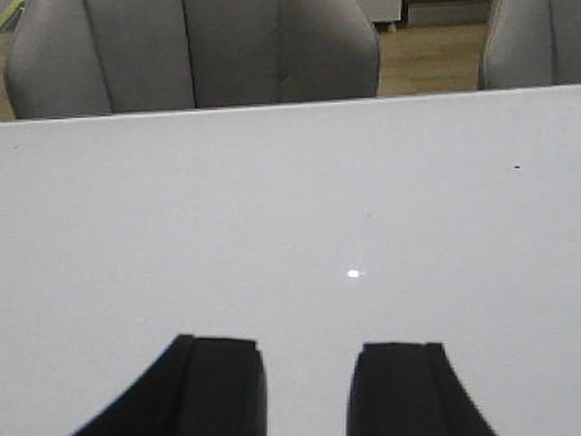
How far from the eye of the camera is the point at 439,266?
56.5cm

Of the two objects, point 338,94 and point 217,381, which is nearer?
point 217,381

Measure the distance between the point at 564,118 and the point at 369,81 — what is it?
304 millimetres

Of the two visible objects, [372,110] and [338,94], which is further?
[338,94]

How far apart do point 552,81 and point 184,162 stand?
54.9cm

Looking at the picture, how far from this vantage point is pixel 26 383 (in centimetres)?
48.3

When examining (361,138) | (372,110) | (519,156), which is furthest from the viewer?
(372,110)

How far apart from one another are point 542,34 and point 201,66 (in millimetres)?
475

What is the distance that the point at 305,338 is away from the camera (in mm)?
504

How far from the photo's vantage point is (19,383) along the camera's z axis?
1.586 ft

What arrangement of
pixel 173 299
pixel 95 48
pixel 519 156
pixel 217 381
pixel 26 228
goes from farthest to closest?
pixel 95 48 > pixel 519 156 > pixel 26 228 > pixel 173 299 > pixel 217 381

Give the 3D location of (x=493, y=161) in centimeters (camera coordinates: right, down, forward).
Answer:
(19.1, -5.3, 70.3)

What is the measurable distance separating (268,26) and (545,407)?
74.8 centimetres

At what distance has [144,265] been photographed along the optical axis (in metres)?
0.586

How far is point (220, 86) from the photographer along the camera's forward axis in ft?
3.613

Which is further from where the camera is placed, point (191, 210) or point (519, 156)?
point (519, 156)

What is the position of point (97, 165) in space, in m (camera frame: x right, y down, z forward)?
(-0.187, -0.050, 0.733)

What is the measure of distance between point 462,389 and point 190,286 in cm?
46.9

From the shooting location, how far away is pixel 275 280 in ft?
1.840

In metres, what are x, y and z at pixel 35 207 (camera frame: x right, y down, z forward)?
(-0.224, -0.009, 0.671)

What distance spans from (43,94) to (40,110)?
21mm

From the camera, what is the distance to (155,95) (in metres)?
1.076

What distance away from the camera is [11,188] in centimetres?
69.9
